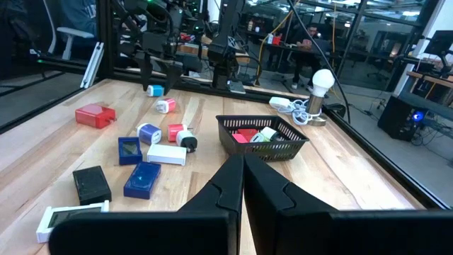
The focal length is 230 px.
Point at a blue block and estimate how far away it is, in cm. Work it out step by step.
Position in the image: (139, 184)
Opposite edges: (130, 175), (153, 184)
Size in pixels = sqrt((153 - 130)**2 + (184 - 175)**2) = 25 px
Physical size ~ 3.5 cm
Distance = focal length * physical size / size in pixels = 230 * 3.5 / 25 = 32.2 cm
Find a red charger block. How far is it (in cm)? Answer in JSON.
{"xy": [95, 115], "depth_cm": 43.7}
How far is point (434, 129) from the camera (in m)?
3.233
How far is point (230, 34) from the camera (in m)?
0.685
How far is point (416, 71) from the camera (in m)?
3.076
